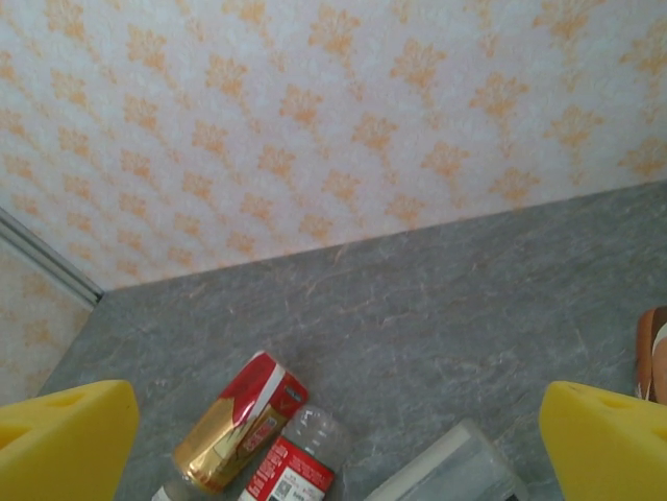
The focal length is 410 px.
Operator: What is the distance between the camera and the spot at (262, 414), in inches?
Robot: 16.3
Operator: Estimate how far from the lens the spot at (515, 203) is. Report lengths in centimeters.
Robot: 52.9
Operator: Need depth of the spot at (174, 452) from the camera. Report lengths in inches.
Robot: 16.3
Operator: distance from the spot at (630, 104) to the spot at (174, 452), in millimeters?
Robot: 591
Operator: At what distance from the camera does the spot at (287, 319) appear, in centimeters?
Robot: 56.8
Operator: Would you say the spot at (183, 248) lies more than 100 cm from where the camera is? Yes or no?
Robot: No
